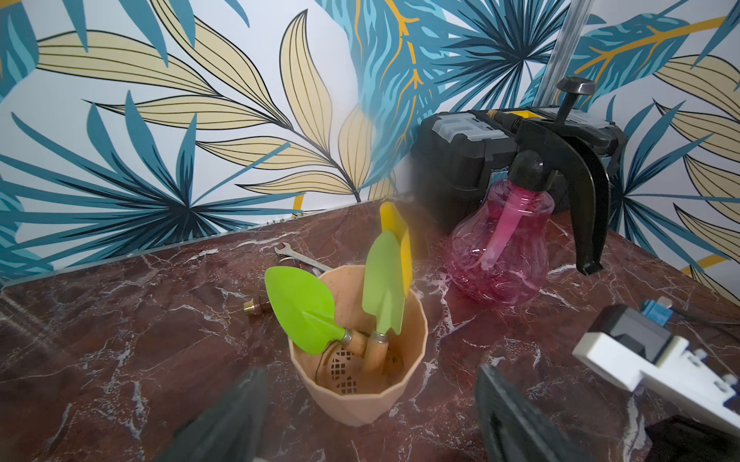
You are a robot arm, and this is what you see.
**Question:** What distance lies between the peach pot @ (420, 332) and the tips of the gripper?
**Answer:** Looks like 18.4 centimetres.

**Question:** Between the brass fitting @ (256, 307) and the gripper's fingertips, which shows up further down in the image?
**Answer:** The gripper's fingertips are further down in the image.

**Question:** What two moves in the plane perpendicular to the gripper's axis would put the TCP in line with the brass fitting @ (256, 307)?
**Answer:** To line the gripper up with the brass fitting @ (256, 307) in its own frame, it should move 16.5 centimetres to the left and 17.8 centimetres down.

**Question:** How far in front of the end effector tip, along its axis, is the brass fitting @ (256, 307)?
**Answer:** About 22.9 centimetres.

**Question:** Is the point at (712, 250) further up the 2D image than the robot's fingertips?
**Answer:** Yes.

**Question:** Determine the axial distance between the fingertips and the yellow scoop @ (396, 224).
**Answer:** 16.3 centimetres.

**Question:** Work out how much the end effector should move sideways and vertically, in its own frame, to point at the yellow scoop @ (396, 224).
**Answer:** The sideways and vertical offset from the gripper's axis to the yellow scoop @ (396, 224) is 2.6 centimetres to the right and 2.1 centimetres down.

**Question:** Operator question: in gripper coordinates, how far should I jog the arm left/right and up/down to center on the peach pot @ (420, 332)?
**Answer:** The in-plane displacement from the gripper axis to the peach pot @ (420, 332) amounts to 5.2 centimetres to the right and 12.0 centimetres down.

